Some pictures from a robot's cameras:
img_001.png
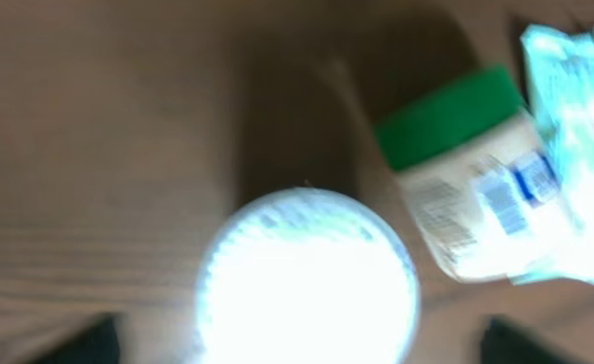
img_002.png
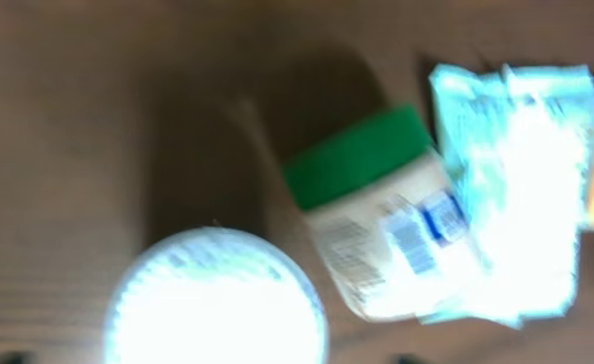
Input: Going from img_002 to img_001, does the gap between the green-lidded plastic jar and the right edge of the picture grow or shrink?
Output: shrink
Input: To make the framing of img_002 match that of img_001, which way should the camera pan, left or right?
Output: left
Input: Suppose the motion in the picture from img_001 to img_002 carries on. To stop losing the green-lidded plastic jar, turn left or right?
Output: left
